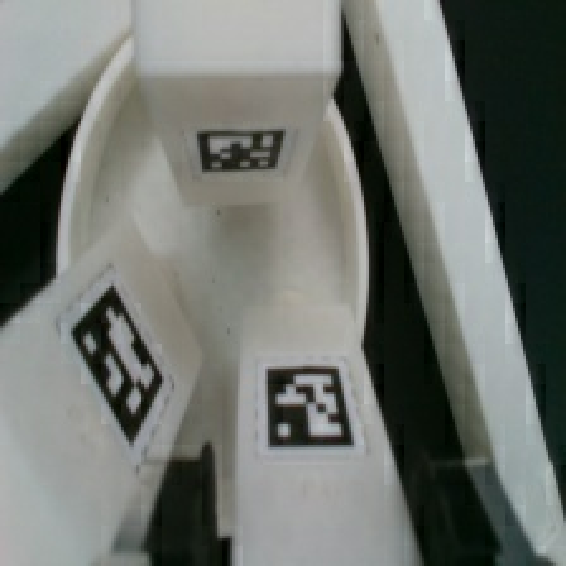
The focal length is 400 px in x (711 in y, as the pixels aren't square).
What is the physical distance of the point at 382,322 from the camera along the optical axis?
0.575 feet

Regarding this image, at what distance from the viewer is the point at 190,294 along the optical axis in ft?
0.498

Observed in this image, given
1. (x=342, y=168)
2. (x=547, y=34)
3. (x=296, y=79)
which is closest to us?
(x=296, y=79)

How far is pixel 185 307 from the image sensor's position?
0.499ft

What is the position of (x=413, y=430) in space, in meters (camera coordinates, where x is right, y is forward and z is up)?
(0.057, 0.182, -0.039)

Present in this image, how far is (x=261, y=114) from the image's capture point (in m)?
0.082

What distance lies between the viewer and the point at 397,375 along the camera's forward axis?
7.03 inches

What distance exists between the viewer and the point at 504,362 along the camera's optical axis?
0.497ft

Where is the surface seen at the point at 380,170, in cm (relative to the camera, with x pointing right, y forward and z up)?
(4.0, 16.9, 2.6)

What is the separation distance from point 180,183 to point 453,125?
0.094m

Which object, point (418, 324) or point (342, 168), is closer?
point (342, 168)

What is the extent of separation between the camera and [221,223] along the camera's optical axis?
0.498ft

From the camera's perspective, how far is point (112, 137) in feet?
0.466

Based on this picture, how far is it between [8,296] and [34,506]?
99 mm

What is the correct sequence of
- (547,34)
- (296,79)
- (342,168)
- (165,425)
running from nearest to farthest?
(296,79)
(165,425)
(342,168)
(547,34)

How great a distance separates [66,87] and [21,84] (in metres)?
0.012

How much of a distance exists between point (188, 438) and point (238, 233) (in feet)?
0.164

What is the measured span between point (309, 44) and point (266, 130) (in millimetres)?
22

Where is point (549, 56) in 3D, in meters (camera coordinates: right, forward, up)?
(0.116, 0.176, 0.055)

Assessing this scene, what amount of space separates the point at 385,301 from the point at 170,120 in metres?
0.117

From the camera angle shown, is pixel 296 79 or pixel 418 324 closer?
pixel 296 79

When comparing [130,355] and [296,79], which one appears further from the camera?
[130,355]

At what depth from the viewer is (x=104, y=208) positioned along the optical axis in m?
0.145
